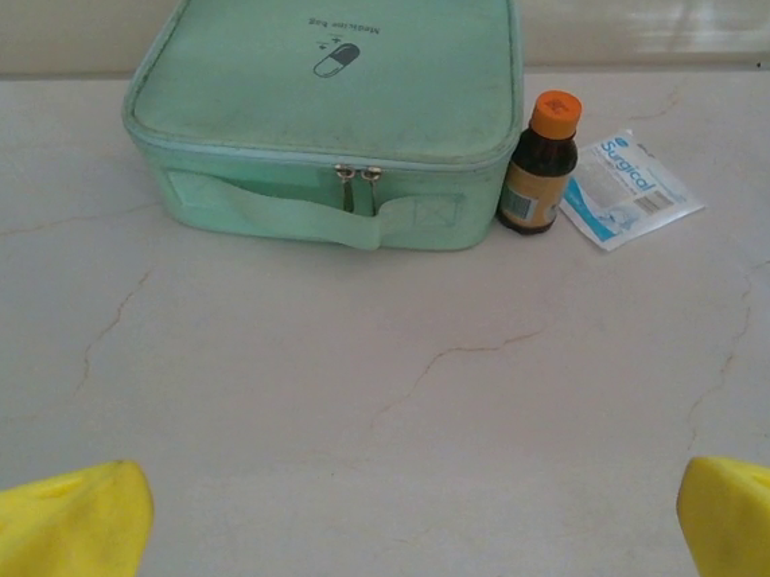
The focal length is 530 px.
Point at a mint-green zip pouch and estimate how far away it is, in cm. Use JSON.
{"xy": [326, 109], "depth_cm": 33.2}
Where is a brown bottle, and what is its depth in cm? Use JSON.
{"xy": [539, 180], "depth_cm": 34.6}
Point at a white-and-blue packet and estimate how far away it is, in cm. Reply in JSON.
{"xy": [630, 190], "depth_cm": 41.4}
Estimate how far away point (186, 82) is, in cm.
34.2
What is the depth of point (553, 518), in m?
0.283
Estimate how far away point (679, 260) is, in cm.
38.1
